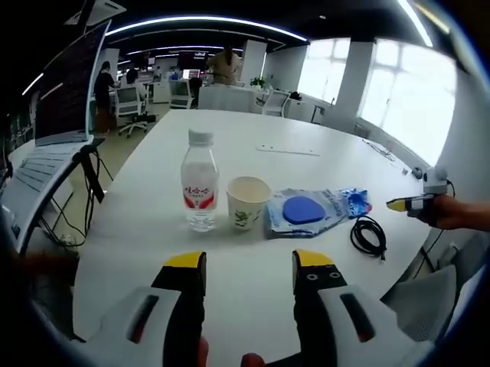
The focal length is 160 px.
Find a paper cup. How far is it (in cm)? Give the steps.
Location: (249, 193)
Opposite edges: (232, 225), (255, 177)
Apparent size = √((255 − 232)² + (225 − 177)²) = 53 px
Real size ≈ 9.2 cm
Distance = focal length × real size ÷ apparent size = 160 × 9.2 ÷ 53 = 27.8 cm
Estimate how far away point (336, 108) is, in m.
2.776
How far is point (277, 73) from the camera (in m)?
4.912
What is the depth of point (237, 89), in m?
1.082
